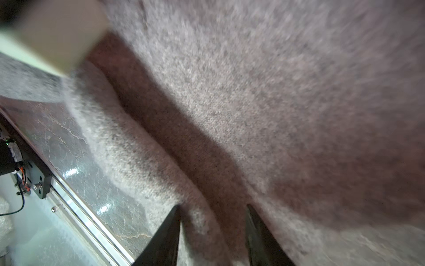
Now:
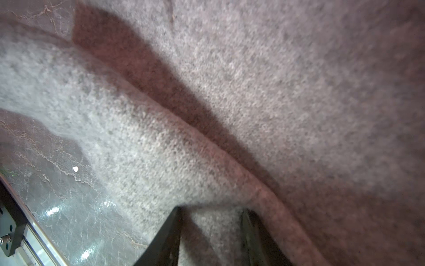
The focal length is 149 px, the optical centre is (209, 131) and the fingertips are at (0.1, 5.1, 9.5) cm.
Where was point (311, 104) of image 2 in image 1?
[241, 106]
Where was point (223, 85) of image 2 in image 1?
[183, 85]
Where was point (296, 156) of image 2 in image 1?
[231, 142]
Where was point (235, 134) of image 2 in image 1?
[192, 123]
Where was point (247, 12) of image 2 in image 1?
[199, 30]
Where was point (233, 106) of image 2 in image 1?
[191, 102]
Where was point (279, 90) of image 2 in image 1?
[221, 93]
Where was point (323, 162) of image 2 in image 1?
[246, 147]
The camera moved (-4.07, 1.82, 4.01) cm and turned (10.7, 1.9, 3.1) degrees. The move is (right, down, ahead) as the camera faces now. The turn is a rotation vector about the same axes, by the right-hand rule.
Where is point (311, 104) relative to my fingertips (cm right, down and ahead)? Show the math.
Match in image 1: (241, 106)
Lens distortion: small
With the camera's turn undone = (241, 106) rotated by (-10.7, -1.9, -3.1) degrees = (235, 133)
Parallax in x = 235 - 311 = -76 px
Pixels from centre = 235 - 209 = 26 px
Depth = (focal length × move right - pixels from centre × move ahead) / parallax = (149 × (-4.07) - 26 × 4.01) / (-76) = (-606.43 - 104.26) / (-76) = -710.69 / (-76) = 9.4 cm
Right of the camera = (x - centre x) × depth / focal length = (311 - 209) × 9.4 / 149 = 6.4 cm
Down from the camera = (y - centre y) × depth / focal length = (104 - 131) × 9.4 / 149 = -1.7 cm
Offset = (right, down, depth) - fingertips = (6.4, -1.7, 9.4) - (0.1, 5.1, 9.5) = (6.3, -6.8, -0.1) cm
Is that point where the fingertips would close? no
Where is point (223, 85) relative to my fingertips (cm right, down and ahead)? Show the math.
Match in image 1: (183, 85)
Lens distortion: small
With the camera's turn undone = (183, 85) rotated by (-10.7, -1.9, -3.1) degrees = (177, 115)
Parallax in x = 177 - 223 = -46 px
Pixels from centre = 177 - 209 = -32 px
Depth = (focal length × move right - pixels from centre × move ahead) / parallax = (149 × (-4.07) - (-32) × 4.01) / (-46) = (-606.43 - (-128.32)) / (-46) = -478.11 / (-46) = 10.4 cm
Right of the camera ≈ 0.9 cm
Down from the camera ≈ -3.0 cm
Offset = (right, down, depth) - fingertips = (0.9, -3.0, 10.4) - (0.1, 5.1, 9.5) = (0.8, -8.1, 0.9) cm
Is that point where the fingertips would close? no
